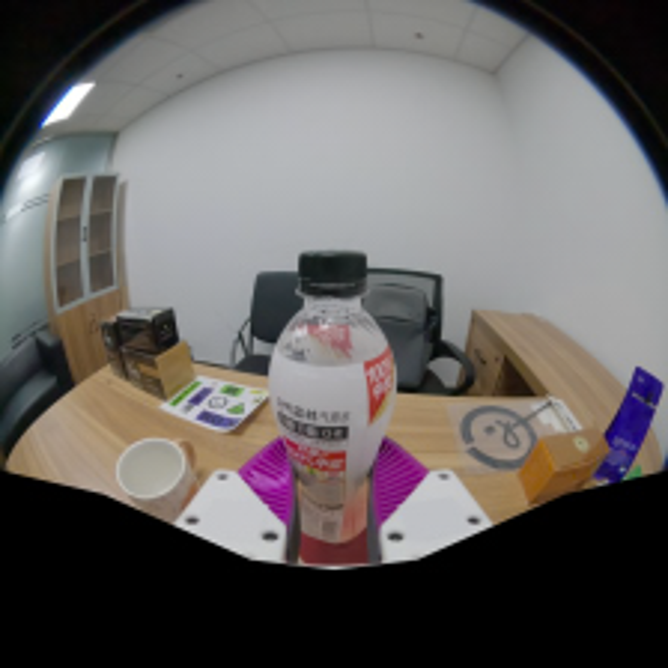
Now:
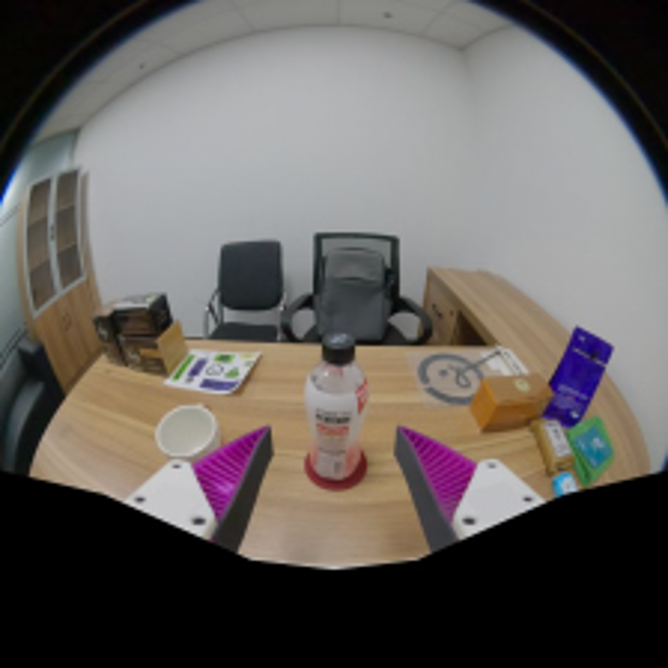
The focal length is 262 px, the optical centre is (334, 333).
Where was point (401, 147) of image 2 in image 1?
[444, 180]
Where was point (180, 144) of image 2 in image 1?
[220, 165]
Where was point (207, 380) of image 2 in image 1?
[206, 412]
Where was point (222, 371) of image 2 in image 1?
[225, 404]
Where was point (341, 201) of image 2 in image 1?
[383, 236]
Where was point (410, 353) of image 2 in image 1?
[451, 404]
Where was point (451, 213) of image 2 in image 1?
[496, 251]
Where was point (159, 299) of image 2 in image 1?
[164, 314]
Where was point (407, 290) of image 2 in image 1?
[449, 334]
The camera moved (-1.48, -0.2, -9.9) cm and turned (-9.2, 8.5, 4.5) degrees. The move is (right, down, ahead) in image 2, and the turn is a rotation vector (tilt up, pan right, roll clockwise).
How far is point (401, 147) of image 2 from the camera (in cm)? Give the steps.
Same point in image 1: (444, 180)
Lens distortion: too large to triangulate
Depth by eye ≈ 123.5 cm
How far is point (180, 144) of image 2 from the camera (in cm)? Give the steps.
Same point in image 1: (220, 165)
Lens distortion: too large to triangulate
Depth by eye ≈ 116.3 cm
